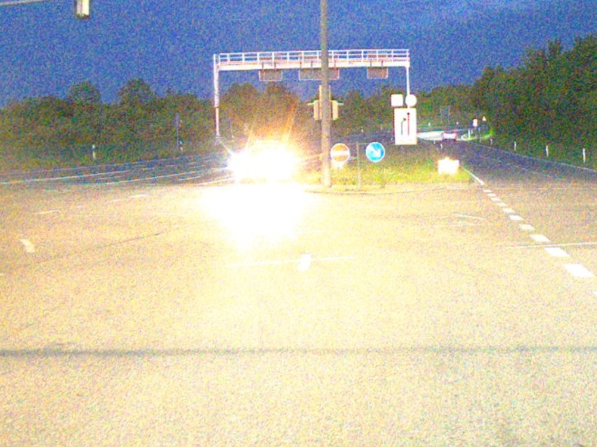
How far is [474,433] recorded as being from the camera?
7.03m

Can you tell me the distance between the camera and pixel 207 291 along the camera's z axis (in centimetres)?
1404

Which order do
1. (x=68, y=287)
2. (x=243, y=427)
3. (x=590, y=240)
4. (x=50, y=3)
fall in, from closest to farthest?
1. (x=243, y=427)
2. (x=68, y=287)
3. (x=590, y=240)
4. (x=50, y=3)

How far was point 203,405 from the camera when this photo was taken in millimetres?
7824

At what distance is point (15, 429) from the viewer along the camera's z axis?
7.41m

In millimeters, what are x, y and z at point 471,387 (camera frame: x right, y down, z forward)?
(1136, 1028, 8440)

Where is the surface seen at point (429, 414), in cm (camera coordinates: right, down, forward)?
(76, 105, 746)

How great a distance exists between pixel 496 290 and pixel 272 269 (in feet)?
11.9

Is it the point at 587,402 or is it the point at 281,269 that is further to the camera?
the point at 281,269

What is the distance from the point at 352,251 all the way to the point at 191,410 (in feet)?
37.7

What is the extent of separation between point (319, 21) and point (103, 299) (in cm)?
3116

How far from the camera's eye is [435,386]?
8.38 m

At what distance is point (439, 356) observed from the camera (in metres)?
9.47

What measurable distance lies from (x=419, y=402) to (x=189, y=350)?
2.71m

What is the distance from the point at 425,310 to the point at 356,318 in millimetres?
744

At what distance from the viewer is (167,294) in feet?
45.1

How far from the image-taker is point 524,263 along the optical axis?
56.3 ft

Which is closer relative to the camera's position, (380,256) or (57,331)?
(57,331)

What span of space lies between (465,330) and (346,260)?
6956 millimetres

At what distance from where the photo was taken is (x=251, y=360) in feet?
31.1

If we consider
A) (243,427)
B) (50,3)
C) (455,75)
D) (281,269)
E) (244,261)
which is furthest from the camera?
(455,75)

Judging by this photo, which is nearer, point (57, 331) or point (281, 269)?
point (57, 331)

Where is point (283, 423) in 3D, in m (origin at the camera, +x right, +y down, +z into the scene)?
(-0.08, 1.07, 7.36)
